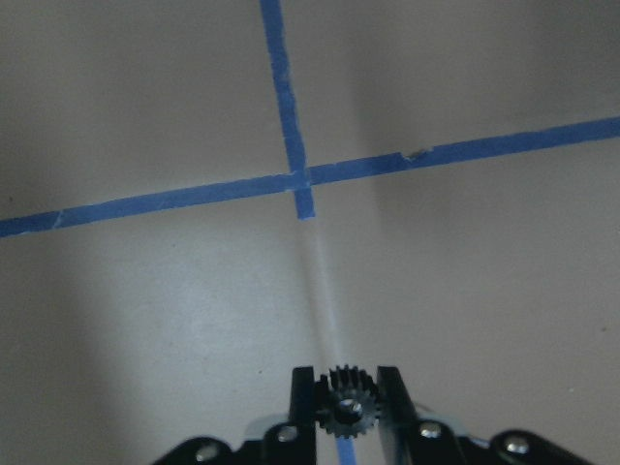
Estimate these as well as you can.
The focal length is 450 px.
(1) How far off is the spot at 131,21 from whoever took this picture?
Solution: ~22.9 centimeters
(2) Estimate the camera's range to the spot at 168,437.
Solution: ~28.0 centimeters
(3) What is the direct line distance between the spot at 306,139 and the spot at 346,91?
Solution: ~3.2 centimeters
